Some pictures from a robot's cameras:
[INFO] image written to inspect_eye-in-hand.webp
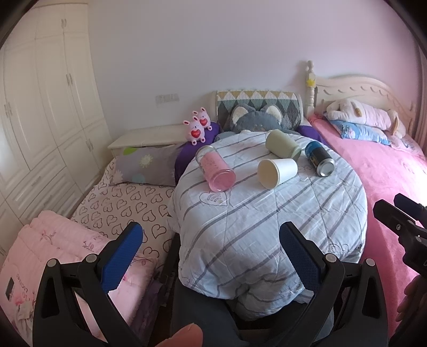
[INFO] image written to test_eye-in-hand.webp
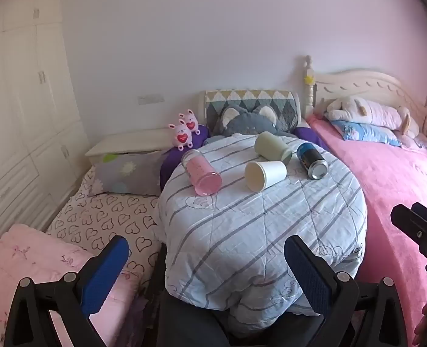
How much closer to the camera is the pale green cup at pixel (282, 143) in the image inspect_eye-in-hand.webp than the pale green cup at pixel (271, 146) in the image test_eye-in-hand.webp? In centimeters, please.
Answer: 7.2 cm
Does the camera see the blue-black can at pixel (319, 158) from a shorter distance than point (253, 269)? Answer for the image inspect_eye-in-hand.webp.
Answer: no
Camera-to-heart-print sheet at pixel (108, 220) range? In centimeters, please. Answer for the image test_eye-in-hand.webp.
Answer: 98.0 cm
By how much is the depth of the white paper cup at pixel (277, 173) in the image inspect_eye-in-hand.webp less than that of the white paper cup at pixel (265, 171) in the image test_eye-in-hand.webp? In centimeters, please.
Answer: 6.5 cm
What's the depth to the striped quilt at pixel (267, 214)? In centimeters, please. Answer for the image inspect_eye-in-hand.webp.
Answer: 32.7 cm
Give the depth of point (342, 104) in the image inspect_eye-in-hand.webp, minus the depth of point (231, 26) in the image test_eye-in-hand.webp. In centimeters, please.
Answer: -17.7 cm
